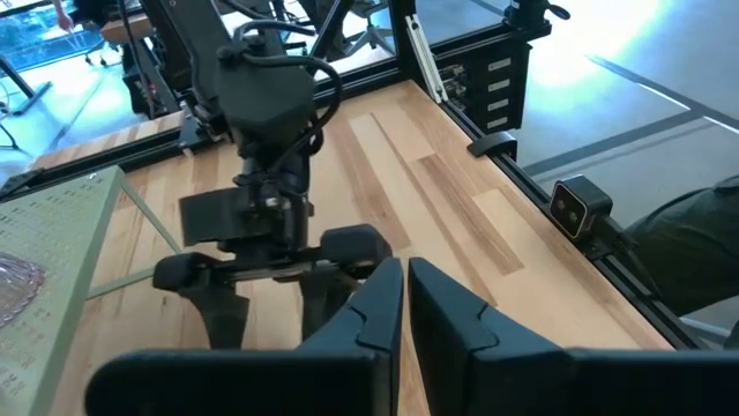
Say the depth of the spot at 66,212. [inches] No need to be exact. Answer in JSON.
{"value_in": 14}
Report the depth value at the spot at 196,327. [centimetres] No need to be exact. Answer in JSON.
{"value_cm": 40}
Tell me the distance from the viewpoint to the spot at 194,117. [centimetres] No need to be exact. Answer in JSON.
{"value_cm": 70}
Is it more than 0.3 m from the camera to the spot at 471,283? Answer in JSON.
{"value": true}
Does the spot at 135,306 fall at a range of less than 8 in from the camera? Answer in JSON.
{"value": false}
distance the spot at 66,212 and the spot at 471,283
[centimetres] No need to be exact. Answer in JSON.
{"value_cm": 39}
